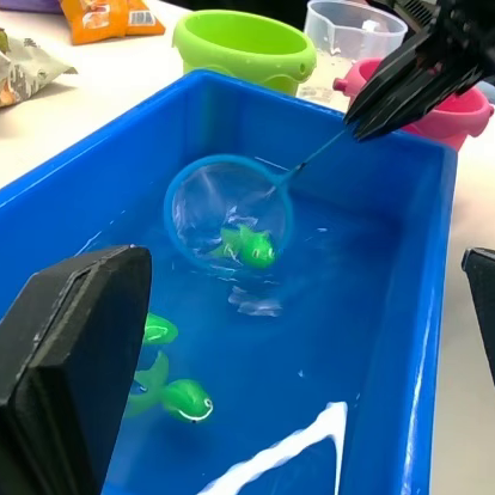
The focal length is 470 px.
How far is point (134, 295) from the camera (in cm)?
8.4
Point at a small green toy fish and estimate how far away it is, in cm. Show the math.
Location: (248, 245)
Endpoints: (221, 238), (274, 253)
Size in the image = √((274 - 221)² + (253 - 238)²) = 55 px
True size ≈ 3.3 cm
Depth = focal length · true size / size in the image = 470 · 3.3 / 55 = 28.2 cm
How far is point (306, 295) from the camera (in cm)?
26.5
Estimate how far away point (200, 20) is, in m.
0.40
